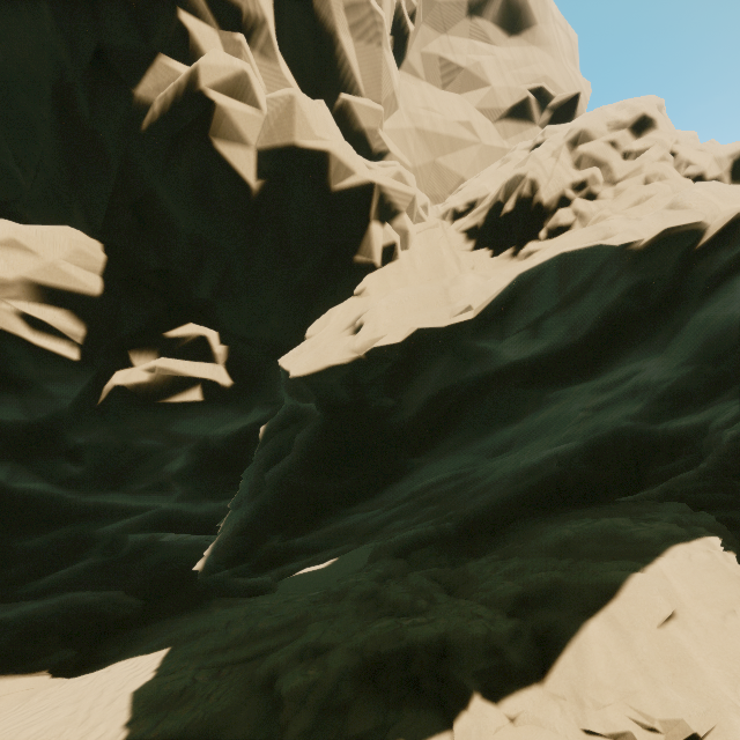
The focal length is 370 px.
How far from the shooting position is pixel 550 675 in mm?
5949

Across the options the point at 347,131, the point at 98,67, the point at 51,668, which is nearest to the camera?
the point at 98,67

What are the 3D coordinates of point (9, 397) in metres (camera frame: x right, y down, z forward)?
(-9.09, 0.69, 9.34)

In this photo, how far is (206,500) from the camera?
13656 millimetres

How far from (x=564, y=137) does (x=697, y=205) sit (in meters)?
7.00

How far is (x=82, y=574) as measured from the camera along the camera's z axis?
14.5m

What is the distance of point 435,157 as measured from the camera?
17125 millimetres

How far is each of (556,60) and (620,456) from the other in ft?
74.6

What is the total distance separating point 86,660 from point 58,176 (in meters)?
14.1

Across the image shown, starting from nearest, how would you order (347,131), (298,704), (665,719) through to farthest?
(665,719)
(298,704)
(347,131)

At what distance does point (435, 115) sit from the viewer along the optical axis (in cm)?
1719

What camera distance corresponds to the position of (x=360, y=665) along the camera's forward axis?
729cm

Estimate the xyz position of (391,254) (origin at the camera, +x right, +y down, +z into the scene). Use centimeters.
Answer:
(62, -335, 1077)

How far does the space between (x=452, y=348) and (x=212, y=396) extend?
733 centimetres

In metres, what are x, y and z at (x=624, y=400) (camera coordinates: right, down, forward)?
(6.32, 0.76, 9.17)

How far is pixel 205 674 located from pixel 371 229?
11.9 m

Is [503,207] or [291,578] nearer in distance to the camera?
[503,207]

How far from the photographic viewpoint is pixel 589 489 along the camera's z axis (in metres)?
12.7

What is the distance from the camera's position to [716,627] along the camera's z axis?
5.73 meters

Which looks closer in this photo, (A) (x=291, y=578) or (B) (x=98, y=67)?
(B) (x=98, y=67)

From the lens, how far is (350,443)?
19.5 ft

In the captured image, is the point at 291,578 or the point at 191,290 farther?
the point at 291,578

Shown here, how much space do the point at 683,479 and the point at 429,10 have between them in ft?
80.9
